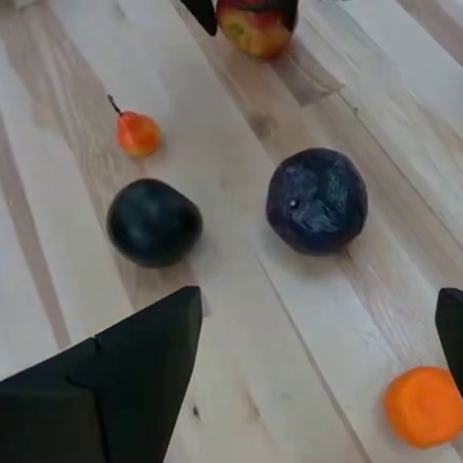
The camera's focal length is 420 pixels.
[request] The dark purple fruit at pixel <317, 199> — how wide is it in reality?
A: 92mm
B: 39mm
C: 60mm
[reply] C: 60mm
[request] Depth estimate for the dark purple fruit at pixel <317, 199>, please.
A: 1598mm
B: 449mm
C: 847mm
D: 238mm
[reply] D: 238mm
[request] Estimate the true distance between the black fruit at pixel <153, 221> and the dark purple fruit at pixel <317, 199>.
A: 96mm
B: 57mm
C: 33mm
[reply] A: 96mm
